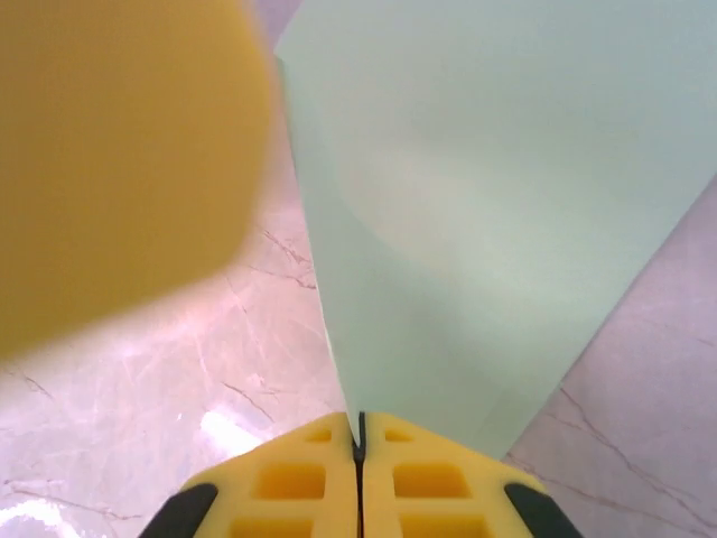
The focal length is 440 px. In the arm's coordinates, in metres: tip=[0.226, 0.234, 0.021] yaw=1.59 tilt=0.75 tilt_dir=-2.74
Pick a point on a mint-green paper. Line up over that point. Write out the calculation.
Mint-green paper: at (493, 202)
Spot straight below the gripper: (379, 428)
Error right in the image ~ 0.031 m
Error up in the image ~ 0.052 m
Image right, in the arm's axes = (cos(yaw), sin(yaw)) = (cos(1.59), sin(1.59)) = (-0.019, 1.000)
Image up, in the arm's axes = (-sin(yaw), cos(yaw)) = (-1.000, -0.019)
Move = error right * image right + error up * image up = 0.031 * (-0.019, 1.000) + 0.052 * (-1.000, -0.019) = (-0.053, 0.030) m
Goal = tip + move = (0.226, 0.234) + (-0.053, 0.030) = (0.173, 0.264) m
Distance to move = sqrt((-0.053)**2 + 0.030**2) = 0.061 m
Lined up to begin with (within 0.02 m)? 0.061 >= 0.02, so no
